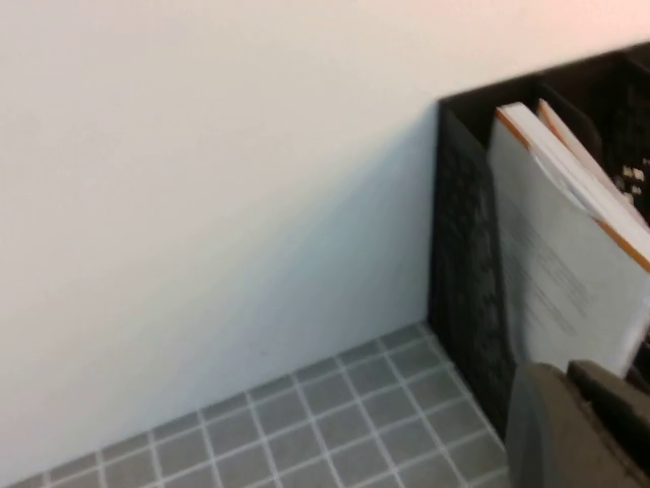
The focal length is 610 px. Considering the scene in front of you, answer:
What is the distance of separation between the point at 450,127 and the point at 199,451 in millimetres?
384

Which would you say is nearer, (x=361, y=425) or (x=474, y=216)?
(x=474, y=216)

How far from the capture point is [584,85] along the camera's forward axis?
0.54 metres

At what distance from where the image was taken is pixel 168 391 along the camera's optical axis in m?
0.60

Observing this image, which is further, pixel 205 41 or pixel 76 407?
pixel 76 407

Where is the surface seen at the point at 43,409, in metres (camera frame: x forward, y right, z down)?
(0.544, -0.244, 0.138)

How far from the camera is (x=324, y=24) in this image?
1.403 feet

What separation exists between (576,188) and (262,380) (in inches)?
15.19

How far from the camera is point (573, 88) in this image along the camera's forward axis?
1.771 feet

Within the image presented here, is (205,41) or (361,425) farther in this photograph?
(361,425)

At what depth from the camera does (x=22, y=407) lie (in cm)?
53.3

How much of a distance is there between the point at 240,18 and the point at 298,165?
0.13 metres

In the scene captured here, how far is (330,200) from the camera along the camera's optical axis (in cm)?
53.4

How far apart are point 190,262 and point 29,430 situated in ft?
0.71

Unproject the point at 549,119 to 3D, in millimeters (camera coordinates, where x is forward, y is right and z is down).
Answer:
(469, 174, -101)

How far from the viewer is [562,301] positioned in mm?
432

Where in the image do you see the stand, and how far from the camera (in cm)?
(462, 255), 54.7 cm

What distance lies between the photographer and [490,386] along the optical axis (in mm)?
572

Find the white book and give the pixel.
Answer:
(569, 264)
